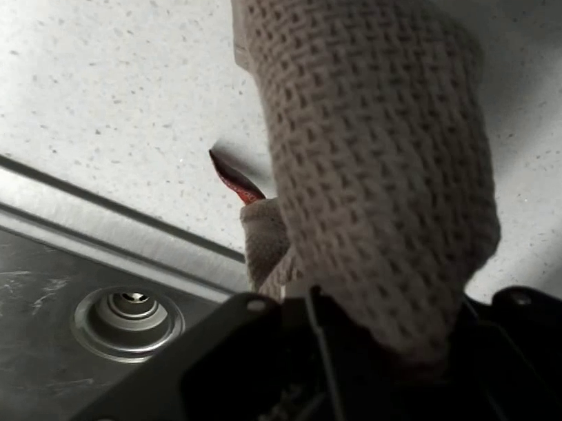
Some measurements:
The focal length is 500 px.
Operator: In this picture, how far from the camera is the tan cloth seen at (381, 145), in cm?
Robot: 11.6 cm.
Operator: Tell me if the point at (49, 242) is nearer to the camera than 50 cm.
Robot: Yes.
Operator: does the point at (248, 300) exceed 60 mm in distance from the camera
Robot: Yes.
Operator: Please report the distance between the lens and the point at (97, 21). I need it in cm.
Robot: 23.9 cm.
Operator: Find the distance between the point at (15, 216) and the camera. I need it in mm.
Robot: 294 mm.
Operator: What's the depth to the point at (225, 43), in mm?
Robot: 253 mm.
